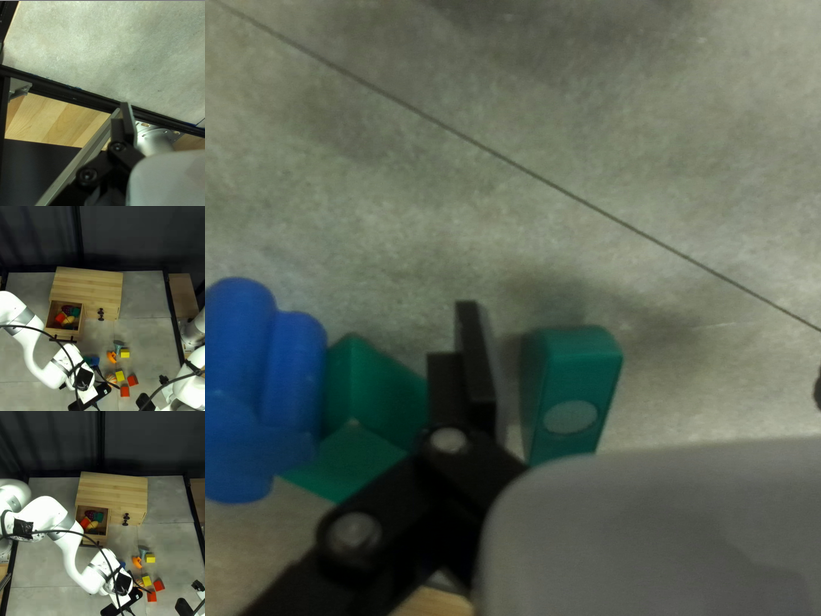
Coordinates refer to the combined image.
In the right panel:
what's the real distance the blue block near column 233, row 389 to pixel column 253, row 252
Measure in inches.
1.5 inches
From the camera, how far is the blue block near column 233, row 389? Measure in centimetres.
13.3 centimetres
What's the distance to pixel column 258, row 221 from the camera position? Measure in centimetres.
14.7 centimetres
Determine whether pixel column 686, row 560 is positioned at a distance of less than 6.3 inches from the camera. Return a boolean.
True
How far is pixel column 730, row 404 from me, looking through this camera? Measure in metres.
0.228 metres
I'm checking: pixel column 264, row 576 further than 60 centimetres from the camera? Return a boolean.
False
